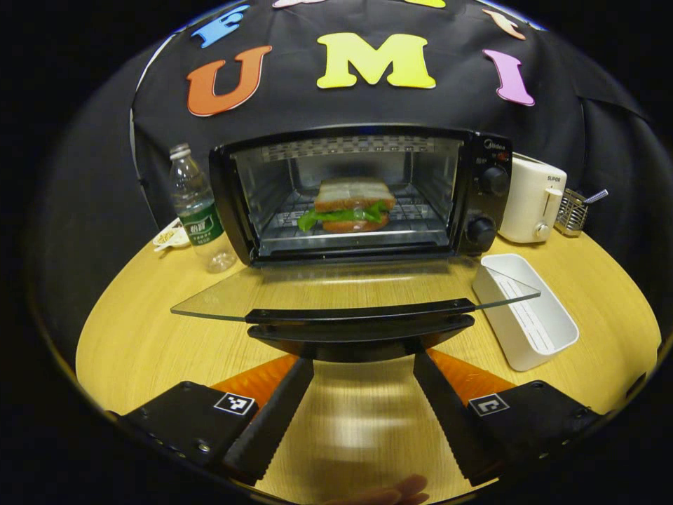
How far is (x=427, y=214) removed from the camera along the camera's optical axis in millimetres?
284

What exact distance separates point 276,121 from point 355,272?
53.2cm

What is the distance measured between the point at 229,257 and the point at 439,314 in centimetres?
30.7

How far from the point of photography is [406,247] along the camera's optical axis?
0.246 metres

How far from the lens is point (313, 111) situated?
1.598 ft

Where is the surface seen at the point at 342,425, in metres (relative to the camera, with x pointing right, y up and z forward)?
(-0.002, -0.151, 0.124)

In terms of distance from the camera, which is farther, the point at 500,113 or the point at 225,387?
the point at 500,113

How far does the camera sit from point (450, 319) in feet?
0.339

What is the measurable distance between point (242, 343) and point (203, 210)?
0.640ft

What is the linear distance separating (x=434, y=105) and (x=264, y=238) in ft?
1.893

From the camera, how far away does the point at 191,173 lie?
9.19 inches

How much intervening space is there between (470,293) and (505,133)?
0.611 metres

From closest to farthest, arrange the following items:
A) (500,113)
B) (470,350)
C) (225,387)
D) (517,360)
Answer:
(225,387), (517,360), (470,350), (500,113)

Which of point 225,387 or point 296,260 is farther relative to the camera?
point 296,260

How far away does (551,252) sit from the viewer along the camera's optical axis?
0.793 feet

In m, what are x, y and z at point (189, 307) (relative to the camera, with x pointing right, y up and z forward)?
(-0.204, -0.081, 0.249)

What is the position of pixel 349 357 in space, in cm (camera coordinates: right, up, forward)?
(0.6, -6.7, 11.4)

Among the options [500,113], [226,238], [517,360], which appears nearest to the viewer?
[517,360]

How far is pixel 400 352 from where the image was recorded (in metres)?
0.113

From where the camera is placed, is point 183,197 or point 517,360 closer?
point 517,360

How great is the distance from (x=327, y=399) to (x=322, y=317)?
10.6 cm

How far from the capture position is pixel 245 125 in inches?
19.96

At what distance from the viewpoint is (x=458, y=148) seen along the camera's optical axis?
175 mm
